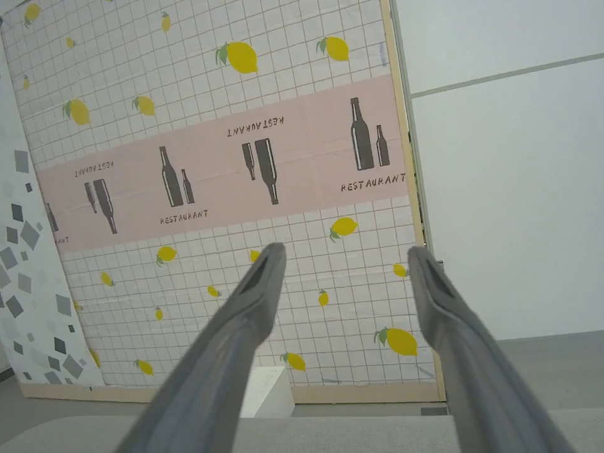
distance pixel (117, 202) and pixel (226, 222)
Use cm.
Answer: Roughly 40.9 cm in a straight line.
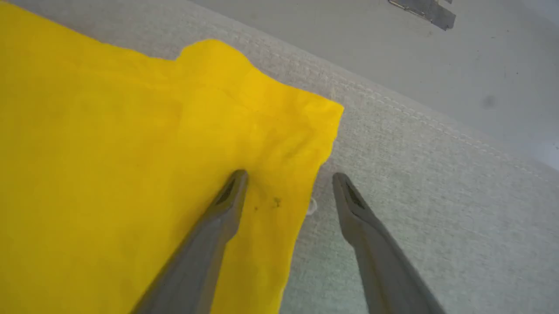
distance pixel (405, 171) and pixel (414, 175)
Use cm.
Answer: Roughly 0.7 cm in a straight line.
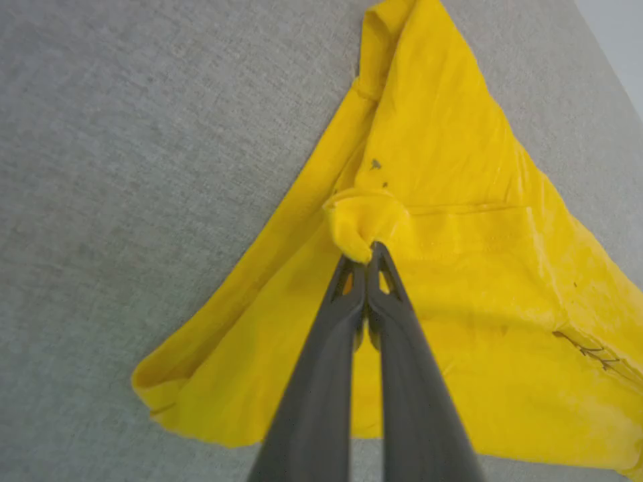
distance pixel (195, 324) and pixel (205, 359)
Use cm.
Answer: Roughly 1.3 cm in a straight line.
